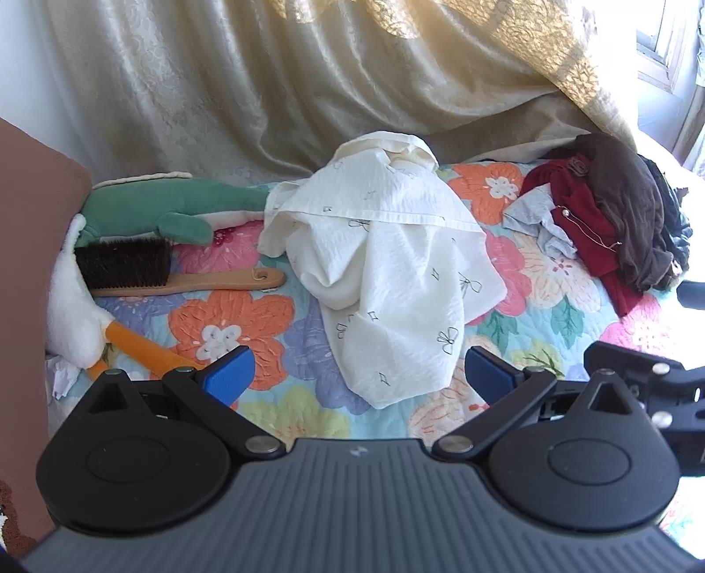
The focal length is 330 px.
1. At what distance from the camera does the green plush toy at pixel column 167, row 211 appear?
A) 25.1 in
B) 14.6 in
B
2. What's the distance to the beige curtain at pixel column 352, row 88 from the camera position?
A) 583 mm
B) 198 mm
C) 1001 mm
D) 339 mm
A
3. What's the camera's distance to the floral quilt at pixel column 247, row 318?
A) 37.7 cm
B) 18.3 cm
A
